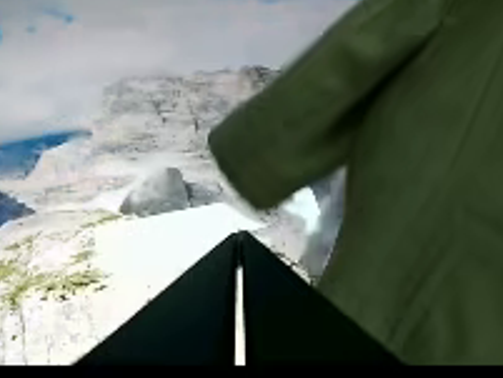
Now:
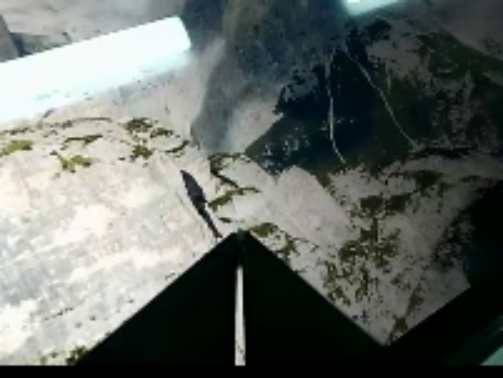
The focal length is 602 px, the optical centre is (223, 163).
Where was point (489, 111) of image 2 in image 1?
out of view
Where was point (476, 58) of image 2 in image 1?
out of view
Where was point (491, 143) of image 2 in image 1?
out of view
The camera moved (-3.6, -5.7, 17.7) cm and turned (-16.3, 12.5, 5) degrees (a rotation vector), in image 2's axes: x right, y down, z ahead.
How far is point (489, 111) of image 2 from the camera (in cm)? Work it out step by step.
Match in image 1: out of view, so can't triangulate
Depth by eye ~ 58.6 cm
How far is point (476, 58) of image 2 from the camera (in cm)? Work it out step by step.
Match in image 1: out of view, so can't triangulate
Depth by eye ~ 60.0 cm
